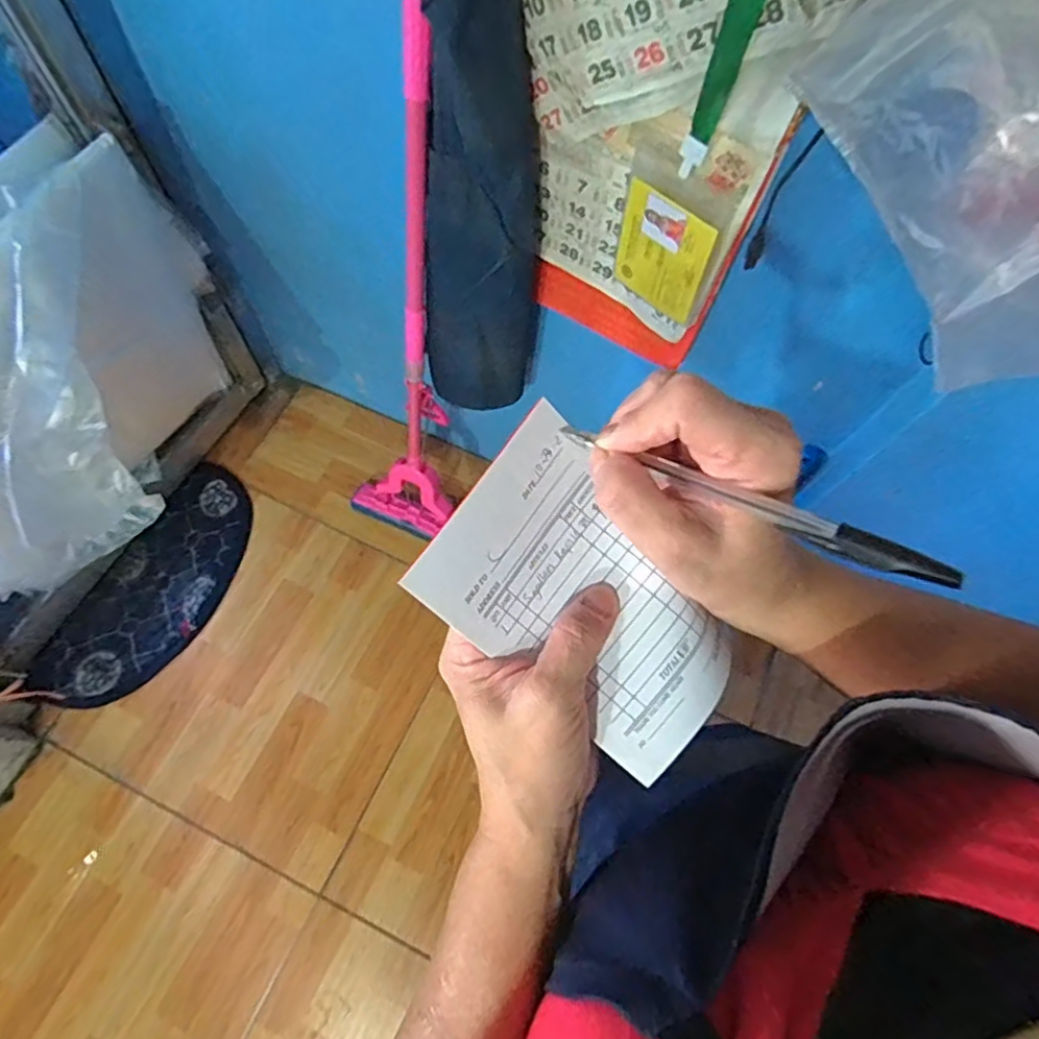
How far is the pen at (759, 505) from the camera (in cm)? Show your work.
Opposite edges: (566, 436), (960, 586)
Real span across the line of sight: about 15.6 cm
Span in pixels = sqrt((960 - 566)^2 + (586 - 436)^2) = 422 px
Focal length: about 660 px
Depth = focal length * real span / span in pixels = 660 * 15.6 / 422 = 24.4 cm
